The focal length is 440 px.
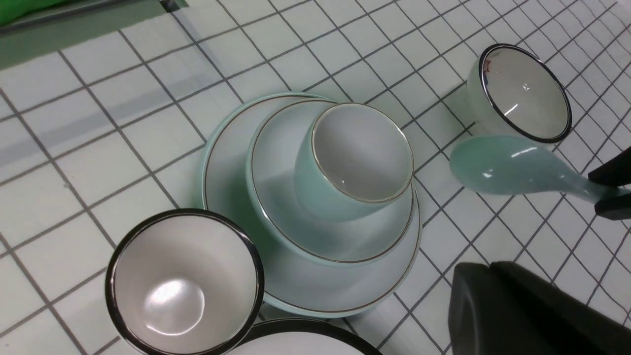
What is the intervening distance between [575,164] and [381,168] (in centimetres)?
30.9

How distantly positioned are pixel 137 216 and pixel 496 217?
12.38 inches

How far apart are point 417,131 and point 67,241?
30.6 centimetres

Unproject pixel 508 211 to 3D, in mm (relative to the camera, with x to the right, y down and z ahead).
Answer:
(185, 27, 432)

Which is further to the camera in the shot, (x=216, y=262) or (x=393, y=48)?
(x=393, y=48)

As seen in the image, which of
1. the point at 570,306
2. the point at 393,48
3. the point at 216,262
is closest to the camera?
the point at 570,306

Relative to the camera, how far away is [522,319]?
90mm

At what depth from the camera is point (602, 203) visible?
281 mm

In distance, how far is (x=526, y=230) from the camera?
431mm

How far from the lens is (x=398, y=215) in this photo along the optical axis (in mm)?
325

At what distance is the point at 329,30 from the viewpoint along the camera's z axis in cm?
43.6

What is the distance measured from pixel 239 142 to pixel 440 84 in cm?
24.3

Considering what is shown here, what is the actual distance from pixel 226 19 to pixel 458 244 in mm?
283

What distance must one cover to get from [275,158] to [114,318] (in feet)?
0.51

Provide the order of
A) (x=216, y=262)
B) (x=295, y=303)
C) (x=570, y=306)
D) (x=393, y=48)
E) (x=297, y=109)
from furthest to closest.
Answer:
(x=393, y=48), (x=297, y=109), (x=295, y=303), (x=216, y=262), (x=570, y=306)

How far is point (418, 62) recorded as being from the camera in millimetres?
468

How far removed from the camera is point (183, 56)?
359 millimetres

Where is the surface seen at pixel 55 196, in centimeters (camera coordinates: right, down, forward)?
(-16.5, 0.8, 28.3)

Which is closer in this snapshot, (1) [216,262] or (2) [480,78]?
(1) [216,262]

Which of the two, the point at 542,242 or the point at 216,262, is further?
the point at 542,242

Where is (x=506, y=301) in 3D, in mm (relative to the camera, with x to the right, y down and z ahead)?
(40, 25, 96)

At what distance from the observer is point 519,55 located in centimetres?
46.1

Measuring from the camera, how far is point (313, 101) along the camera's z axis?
1.075 ft
